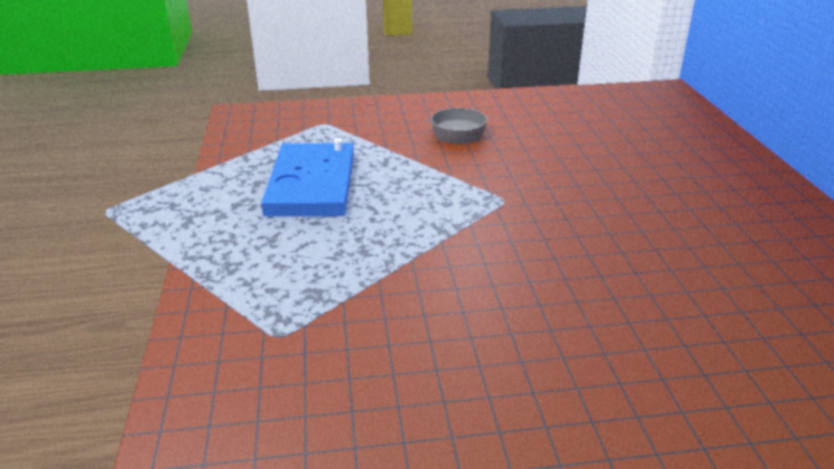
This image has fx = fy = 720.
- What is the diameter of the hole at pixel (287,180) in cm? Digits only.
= 3.5
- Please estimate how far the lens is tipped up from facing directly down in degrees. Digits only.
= 57
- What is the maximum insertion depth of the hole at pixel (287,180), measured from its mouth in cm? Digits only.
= 0.5
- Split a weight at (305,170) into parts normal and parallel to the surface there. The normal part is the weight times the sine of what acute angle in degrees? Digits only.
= 89
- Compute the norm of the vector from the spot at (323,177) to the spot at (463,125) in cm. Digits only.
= 29.8
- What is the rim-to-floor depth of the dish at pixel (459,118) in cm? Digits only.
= 2.0
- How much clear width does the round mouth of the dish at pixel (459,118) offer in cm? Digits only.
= 8.9
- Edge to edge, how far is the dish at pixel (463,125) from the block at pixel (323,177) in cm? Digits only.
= 14.0
